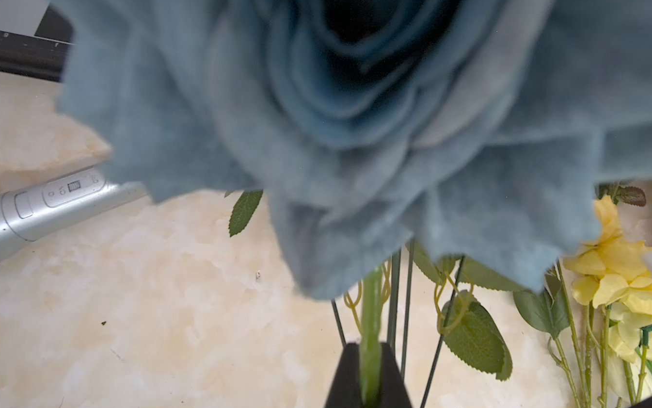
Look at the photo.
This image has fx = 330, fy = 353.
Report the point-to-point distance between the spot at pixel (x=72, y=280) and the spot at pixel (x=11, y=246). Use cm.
4.1 cm.

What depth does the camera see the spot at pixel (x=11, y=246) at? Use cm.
25.5 cm.

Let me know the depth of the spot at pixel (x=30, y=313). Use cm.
26.9 cm.

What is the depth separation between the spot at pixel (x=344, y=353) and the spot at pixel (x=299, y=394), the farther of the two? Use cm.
16.9 cm.

